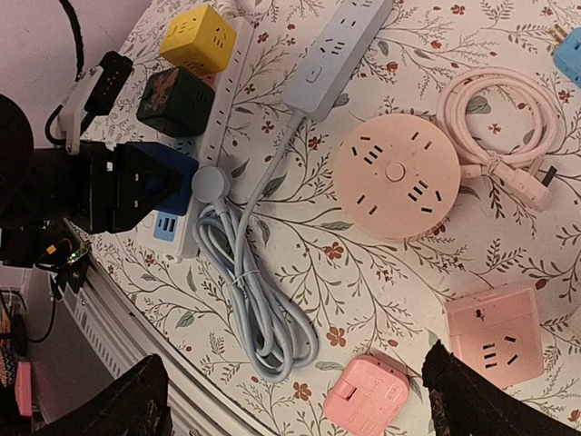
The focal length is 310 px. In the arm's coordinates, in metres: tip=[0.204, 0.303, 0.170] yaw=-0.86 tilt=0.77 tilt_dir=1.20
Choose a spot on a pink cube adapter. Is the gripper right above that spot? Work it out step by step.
Pink cube adapter: at (493, 324)
Where the gripper would land: (378, 318)
Offset right in the image ≈ 0.082 m
Offset up in the image ≈ -0.002 m
Image right, in the arm's axes = (cos(yaw), sin(yaw)) = (cos(-0.86), sin(-0.86)) = (0.652, -0.758)
Image up, in the arm's axes = (-sin(yaw), cos(yaw)) = (0.758, 0.652)
Move = offset right × image right + offset up × image up = 0.082 × (0.652, -0.758) + (-0.002) × (0.758, 0.652) = (0.052, -0.063) m
Target = tip + move = (0.204, 0.303) + (0.052, -0.063) = (0.256, 0.240) m
Length of the move = √(0.052² + (-0.063)²) = 0.082 m
Lined up (within 0.02 m)? 0.082 ≥ 0.02, so no
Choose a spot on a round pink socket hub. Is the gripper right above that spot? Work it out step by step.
Round pink socket hub: at (396, 176)
Where the gripper would land: (378, 318)
Offset right in the image ≈ 0.026 m
Offset up in the image ≈ 0.107 m
Image right, in the arm's axes = (cos(yaw), sin(yaw)) = (cos(-0.86), sin(-0.86)) = (0.652, -0.758)
Image up, in the arm's axes = (-sin(yaw), cos(yaw)) = (0.758, 0.652)
Move = offset right × image right + offset up × image up = 0.026 × (0.652, -0.758) + 0.107 × (0.758, 0.652) = (0.098, 0.050) m
Target = tip + move = (0.204, 0.303) + (0.098, 0.050) = (0.302, 0.353) m
Length of the move = √(0.098² + 0.050²) = 0.110 m
Lined up (within 0.02 m)? 0.110 ≥ 0.02, so no
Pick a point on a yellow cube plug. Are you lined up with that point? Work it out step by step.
Yellow cube plug: at (198, 41)
Where the gripper would land: (378, 318)
Offset right in the image ≈ -0.137 m
Offset up in the image ≈ 0.271 m
Image right, in the arm's axes = (cos(yaw), sin(yaw)) = (cos(-0.86), sin(-0.86)) = (0.652, -0.758)
Image up, in the arm's axes = (-sin(yaw), cos(yaw)) = (0.758, 0.652)
Move = offset right × image right + offset up × image up = -0.137 × (0.652, -0.758) + 0.271 × (0.758, 0.652) = (0.116, 0.281) m
Target = tip + move = (0.204, 0.303) + (0.116, 0.281) = (0.320, 0.584) m
Length of the move = √(0.116² + 0.281²) = 0.304 m
Lined up (within 0.02 m)? 0.304 ≥ 0.02, so no
